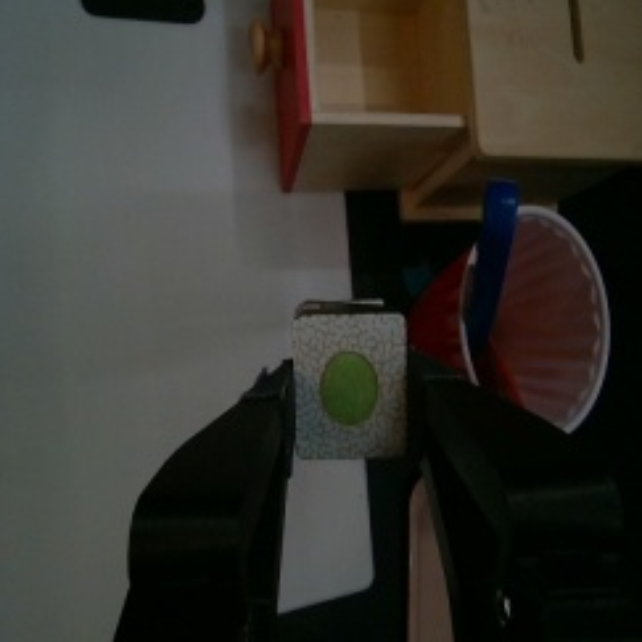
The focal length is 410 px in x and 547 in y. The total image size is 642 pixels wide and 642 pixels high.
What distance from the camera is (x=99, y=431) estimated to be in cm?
26.1

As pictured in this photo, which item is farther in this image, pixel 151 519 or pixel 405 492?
pixel 405 492

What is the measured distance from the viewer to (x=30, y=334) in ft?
0.834

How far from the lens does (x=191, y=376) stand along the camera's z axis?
0.278 m

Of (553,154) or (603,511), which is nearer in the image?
(603,511)

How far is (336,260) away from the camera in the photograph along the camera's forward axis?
31.1cm

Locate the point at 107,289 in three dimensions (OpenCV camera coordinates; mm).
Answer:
(-138, -15, 268)

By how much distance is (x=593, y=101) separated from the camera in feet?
0.836

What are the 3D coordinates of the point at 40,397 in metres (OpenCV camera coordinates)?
(-0.171, 0.035, 0.253)

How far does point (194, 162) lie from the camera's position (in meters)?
0.289

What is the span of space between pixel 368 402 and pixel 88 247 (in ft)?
0.726

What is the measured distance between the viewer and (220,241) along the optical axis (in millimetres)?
290

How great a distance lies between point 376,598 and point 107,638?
179 mm

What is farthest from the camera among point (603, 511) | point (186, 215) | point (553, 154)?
point (186, 215)

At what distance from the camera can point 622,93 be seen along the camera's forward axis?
0.863ft

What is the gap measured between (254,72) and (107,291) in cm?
15.7

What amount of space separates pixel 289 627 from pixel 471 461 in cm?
24.3

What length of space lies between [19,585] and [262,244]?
0.215 metres

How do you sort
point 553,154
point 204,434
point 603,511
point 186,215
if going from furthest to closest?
point 186,215, point 553,154, point 204,434, point 603,511

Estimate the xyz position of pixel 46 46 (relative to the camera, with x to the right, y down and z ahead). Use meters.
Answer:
(-0.178, -0.134, 0.271)

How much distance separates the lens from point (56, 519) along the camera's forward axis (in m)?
0.251

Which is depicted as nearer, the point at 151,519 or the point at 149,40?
the point at 151,519

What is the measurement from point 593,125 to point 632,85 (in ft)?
0.146
